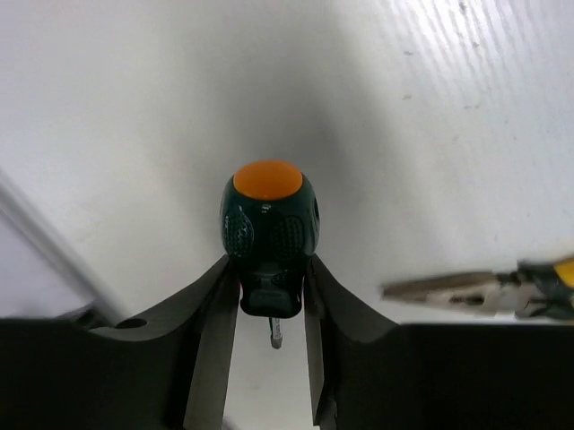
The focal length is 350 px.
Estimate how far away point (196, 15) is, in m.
0.15
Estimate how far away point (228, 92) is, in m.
0.16
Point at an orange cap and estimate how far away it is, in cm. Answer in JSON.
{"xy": [268, 180], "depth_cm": 10.9}
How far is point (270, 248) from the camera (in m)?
0.11
